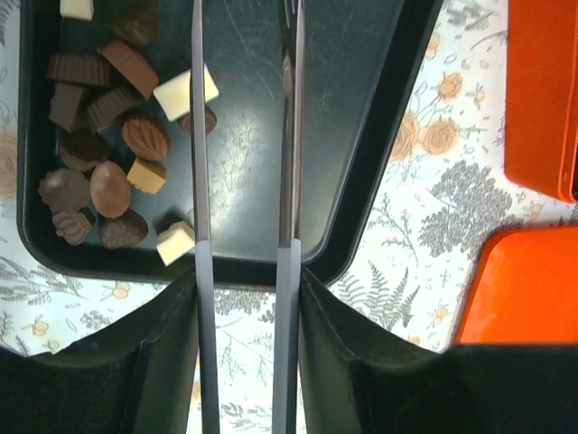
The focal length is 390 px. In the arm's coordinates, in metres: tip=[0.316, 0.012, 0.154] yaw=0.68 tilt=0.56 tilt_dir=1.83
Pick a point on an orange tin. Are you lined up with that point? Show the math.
Orange tin: pixel (570, 99)
Going straight down, the gripper lands at: (200, 176)
Offset right in the image ≈ 0.252 m
Offset up in the image ≈ 0.056 m
Image right, in the arm's axes = (cos(yaw), sin(yaw)) = (cos(0.68), sin(0.68)) = (0.778, 0.629)
Image up, in the arm's axes = (-sin(yaw), cos(yaw)) = (-0.629, 0.778)
Move = offset right * image right + offset up * image up = 0.252 * (0.778, 0.629) + 0.056 * (-0.629, 0.778) = (0.161, 0.202) m
Target = tip + move = (0.316, 0.012) + (0.161, 0.202) = (0.477, 0.214) m
Length of the move = sqrt(0.161^2 + 0.202^2) = 0.258 m
Lined up (within 0.02 m)? 0.258 >= 0.02, so no
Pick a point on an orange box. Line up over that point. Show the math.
Orange box: pixel (549, 23)
Going straight down, the gripper lands at: (200, 176)
Offset right in the image ≈ 0.238 m
Offset up in the image ≈ 0.105 m
Image right, in the arm's axes = (cos(yaw), sin(yaw)) = (cos(0.68), sin(0.68)) = (0.778, 0.629)
Image up, in the arm's axes = (-sin(yaw), cos(yaw)) = (-0.629, 0.778)
Move = offset right * image right + offset up * image up = 0.238 * (0.778, 0.629) + 0.105 * (-0.629, 0.778) = (0.119, 0.231) m
Target = tip + move = (0.316, 0.012) + (0.119, 0.231) = (0.435, 0.243) m
Length of the move = sqrt(0.119^2 + 0.231^2) = 0.260 m
Lined up to begin with (within 0.02 m)? 0.260 >= 0.02, so no
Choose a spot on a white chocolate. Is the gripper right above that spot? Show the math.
White chocolate: pixel (177, 239)
Going straight down, the gripper lands at: (200, 176)
Offset right in the image ≈ -0.020 m
Offset up in the image ≈ -0.038 m
Image right, in the arm's axes = (cos(yaw), sin(yaw)) = (cos(0.68), sin(0.68)) = (0.778, 0.629)
Image up, in the arm's axes = (-sin(yaw), cos(yaw)) = (-0.629, 0.778)
Move = offset right * image right + offset up * image up = -0.020 * (0.778, 0.629) + (-0.038) * (-0.629, 0.778) = (0.008, -0.042) m
Target = tip + move = (0.316, 0.012) + (0.008, -0.042) = (0.324, -0.030) m
Length of the move = sqrt(0.008^2 + (-0.042)^2) = 0.043 m
Lined up (within 0.02 m)? 0.043 >= 0.02, so no
